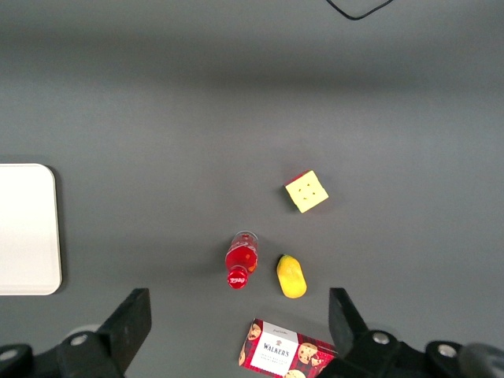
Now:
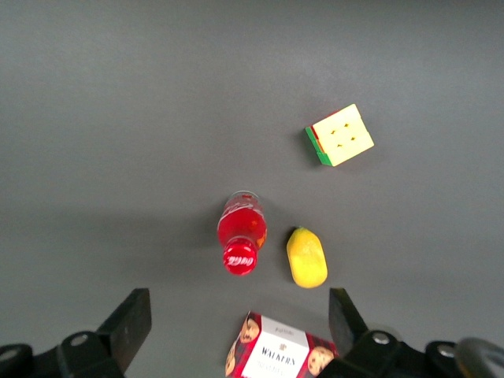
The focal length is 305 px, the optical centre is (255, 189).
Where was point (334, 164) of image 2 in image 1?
[302, 211]
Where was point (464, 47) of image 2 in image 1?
[391, 121]
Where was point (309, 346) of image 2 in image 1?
[298, 342]
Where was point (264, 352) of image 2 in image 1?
[265, 347]
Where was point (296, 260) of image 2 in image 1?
[283, 278]
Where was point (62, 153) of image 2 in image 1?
[120, 213]
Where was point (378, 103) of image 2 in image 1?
[334, 164]
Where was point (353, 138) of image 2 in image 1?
[313, 193]
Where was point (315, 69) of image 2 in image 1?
[287, 144]
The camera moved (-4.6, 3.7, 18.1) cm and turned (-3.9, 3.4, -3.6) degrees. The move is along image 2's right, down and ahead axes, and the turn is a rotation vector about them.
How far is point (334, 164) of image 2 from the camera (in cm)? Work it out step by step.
Match in image 1: (302, 211)
Lens distortion: small
Without the rotation = (302, 211) rotated by (3.9, -3.4, 3.6) degrees = (283, 192)
Parallax in x = 283 - 334 = -51 px
Pixels from centre = 283 - 255 = 28 px
Depth = (focal length · move right - pixels from centre · move ahead) / parallax = (305 · (-4.6) - 28 · 18.1) / (-51) = (-1403 - 506.8) / (-51) = -1909.8 / (-51) = 37.4 cm
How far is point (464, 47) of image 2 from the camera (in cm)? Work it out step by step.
Match in image 1: (391, 121)
Lens distortion: small
Without the rotation = (391, 121) rotated by (3.9, -3.4, 3.6) degrees = (376, 109)
Parallax in x = 376 - 464 = -88 px
Pixels from centre = 376 - 255 = 121 px
Depth = (focal length · move right - pixels from centre · move ahead) / parallax = (305 · (-4.6) - 121 · 18.1) / (-88) = (-1403 - 2190.1) / (-88) = -3593.1 / (-88) = 40.8 cm
